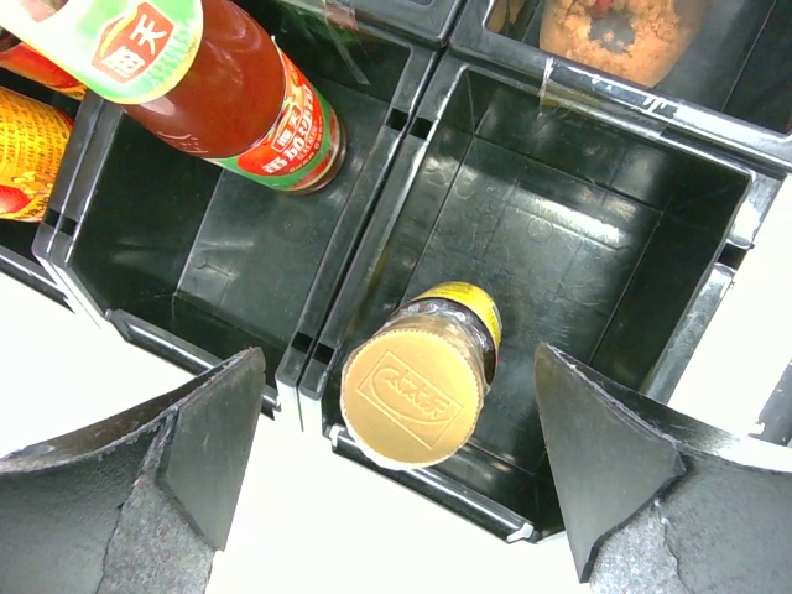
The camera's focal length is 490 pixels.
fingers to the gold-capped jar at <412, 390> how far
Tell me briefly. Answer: Distance from the claw tips to the gold-capped jar at <412, 390> is estimated at 2.0 inches.
